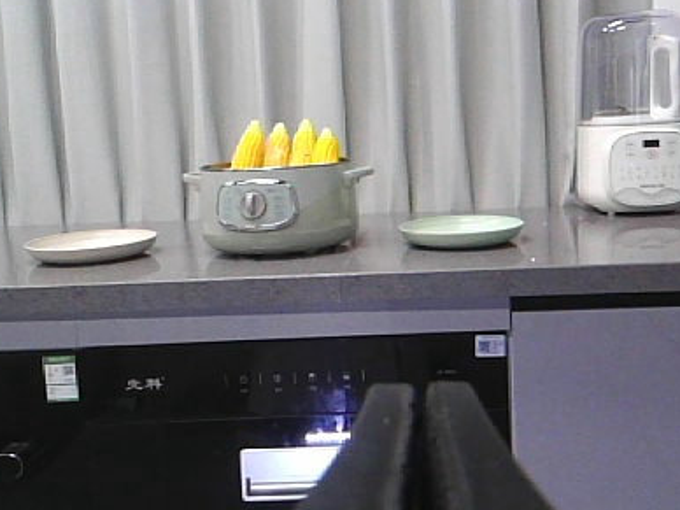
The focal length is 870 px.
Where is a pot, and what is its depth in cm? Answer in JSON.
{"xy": [260, 209], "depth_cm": 124.6}
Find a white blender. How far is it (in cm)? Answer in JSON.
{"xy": [635, 160], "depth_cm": 154.3}
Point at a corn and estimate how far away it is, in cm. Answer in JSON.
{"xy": [249, 151], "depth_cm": 140.6}
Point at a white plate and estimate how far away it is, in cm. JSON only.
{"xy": [97, 244], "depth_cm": 142.4}
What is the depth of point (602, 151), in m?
1.568
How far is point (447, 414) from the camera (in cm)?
10.7
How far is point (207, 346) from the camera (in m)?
1.187
